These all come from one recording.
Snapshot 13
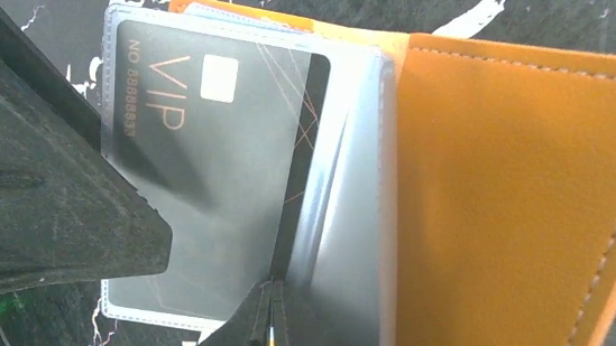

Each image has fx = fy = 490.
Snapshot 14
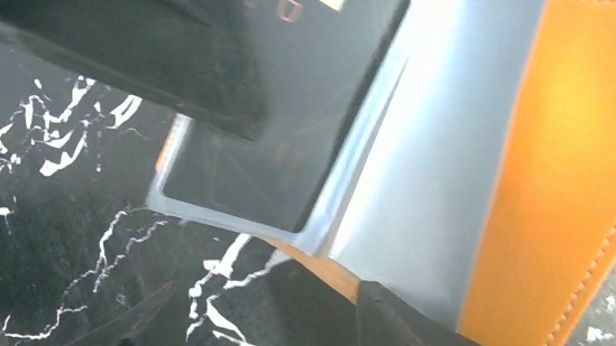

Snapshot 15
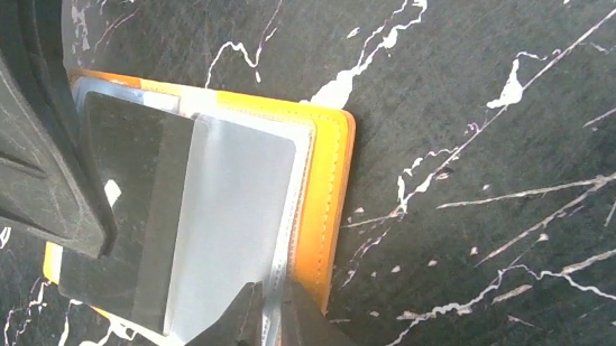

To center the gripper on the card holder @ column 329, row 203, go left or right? right
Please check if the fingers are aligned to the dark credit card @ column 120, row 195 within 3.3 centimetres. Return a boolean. false
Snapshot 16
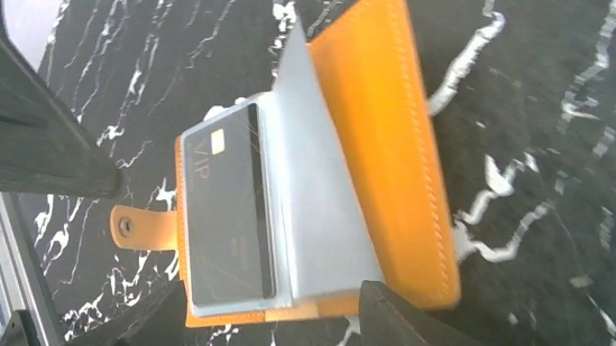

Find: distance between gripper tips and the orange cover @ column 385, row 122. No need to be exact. 7 centimetres
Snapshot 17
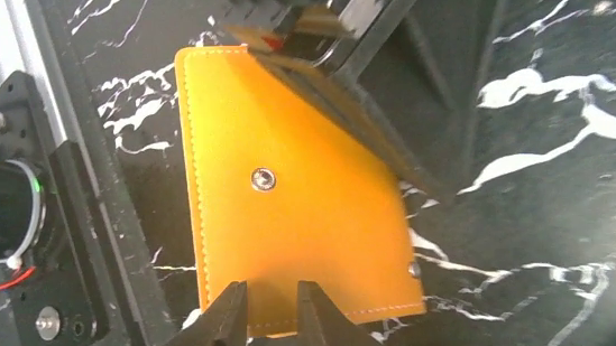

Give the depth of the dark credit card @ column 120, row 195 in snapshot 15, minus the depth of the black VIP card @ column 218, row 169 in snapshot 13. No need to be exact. 6 centimetres
